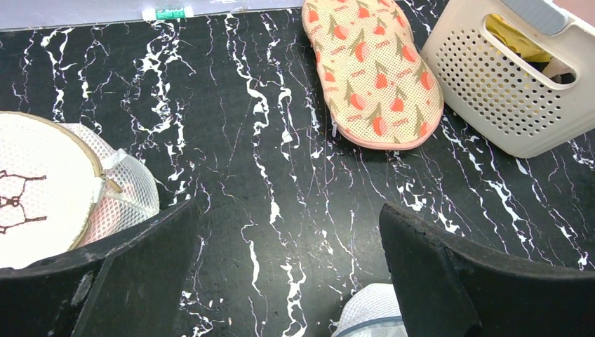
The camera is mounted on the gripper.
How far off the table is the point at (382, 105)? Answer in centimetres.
about 4.1cm
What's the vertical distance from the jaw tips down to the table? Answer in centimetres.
about 22.9cm
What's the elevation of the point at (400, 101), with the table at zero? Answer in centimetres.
about 4.7cm
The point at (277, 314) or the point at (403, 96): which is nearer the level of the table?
the point at (277, 314)
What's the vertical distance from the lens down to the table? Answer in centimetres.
about 37.3cm
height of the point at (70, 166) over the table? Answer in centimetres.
about 10.2cm
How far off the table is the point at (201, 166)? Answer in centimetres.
about 0.0cm
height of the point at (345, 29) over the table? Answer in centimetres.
about 5.4cm
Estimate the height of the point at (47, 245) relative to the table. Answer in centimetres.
about 9.3cm
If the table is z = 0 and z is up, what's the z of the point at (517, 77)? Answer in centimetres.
about 11.3cm
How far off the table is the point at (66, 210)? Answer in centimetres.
about 9.6cm
